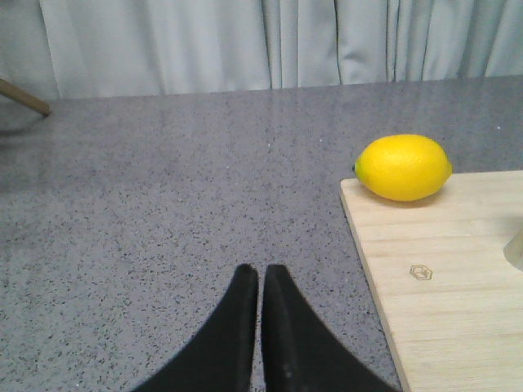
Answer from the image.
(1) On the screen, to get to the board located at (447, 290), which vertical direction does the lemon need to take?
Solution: Down
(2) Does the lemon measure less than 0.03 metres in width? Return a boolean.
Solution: False
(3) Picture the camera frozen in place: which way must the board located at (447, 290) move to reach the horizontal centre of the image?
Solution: Left
